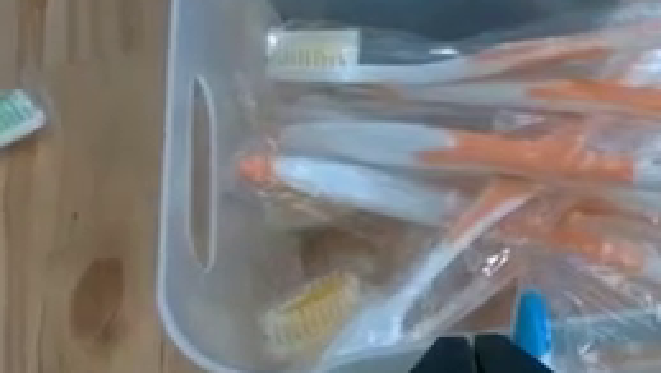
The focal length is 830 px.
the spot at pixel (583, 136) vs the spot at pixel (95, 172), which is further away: The spot at pixel (95, 172) is further.
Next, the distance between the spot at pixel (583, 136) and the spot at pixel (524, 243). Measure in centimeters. Looks like 3.2 cm.
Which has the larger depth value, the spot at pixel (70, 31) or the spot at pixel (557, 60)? The more distant is the spot at pixel (70, 31).
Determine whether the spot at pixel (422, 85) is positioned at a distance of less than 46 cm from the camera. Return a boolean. True
